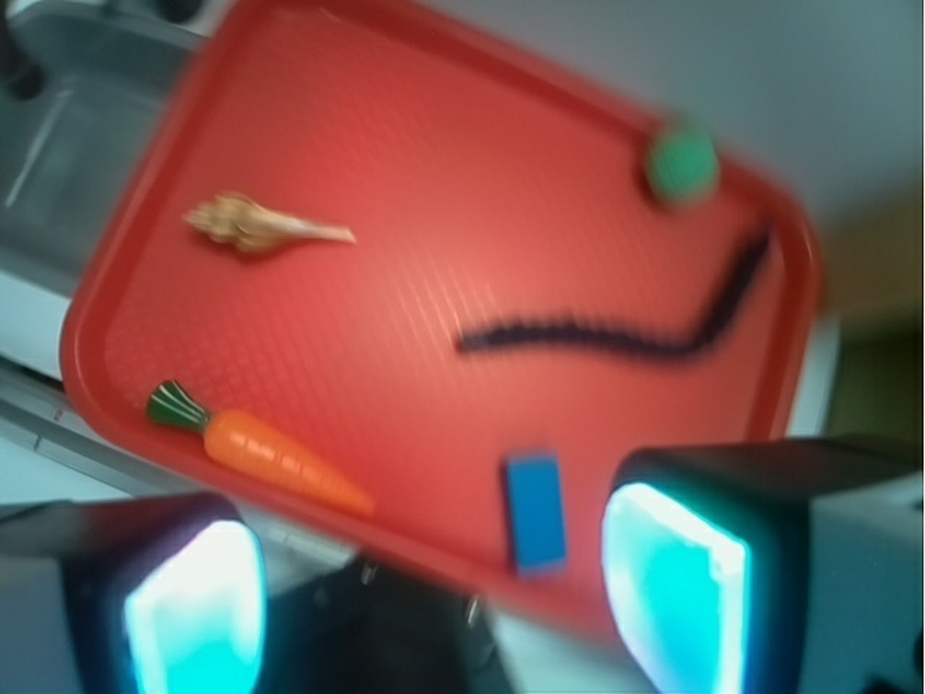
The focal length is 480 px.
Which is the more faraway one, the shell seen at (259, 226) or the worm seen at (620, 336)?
Probably the worm.
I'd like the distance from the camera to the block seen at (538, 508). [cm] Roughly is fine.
About 26 cm from the camera.
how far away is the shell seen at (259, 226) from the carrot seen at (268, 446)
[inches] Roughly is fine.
Around 4 in.
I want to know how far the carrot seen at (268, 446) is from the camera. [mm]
It's 242 mm away.
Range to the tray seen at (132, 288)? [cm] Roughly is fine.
Roughly 26 cm from the viewpoint.
